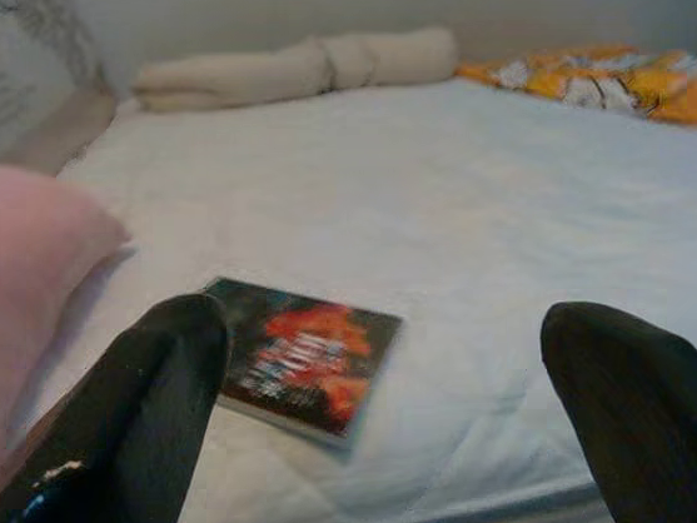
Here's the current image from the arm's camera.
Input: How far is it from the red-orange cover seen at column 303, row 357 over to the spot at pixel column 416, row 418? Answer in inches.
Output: Somewhere around 4.2 inches.
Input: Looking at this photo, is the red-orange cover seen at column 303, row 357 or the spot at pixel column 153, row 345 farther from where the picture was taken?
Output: I'd go with the red-orange cover seen at column 303, row 357.
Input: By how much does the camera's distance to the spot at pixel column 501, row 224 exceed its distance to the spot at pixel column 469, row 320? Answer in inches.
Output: Around 6.4 inches deeper.
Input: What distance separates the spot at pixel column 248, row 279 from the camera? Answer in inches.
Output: Estimated at 21.8 inches.
